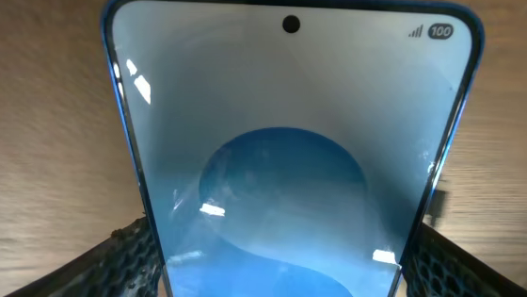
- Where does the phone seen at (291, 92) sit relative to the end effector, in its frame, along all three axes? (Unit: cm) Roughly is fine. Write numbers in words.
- right zero centimetres, then up five centimetres, then back one centimetre
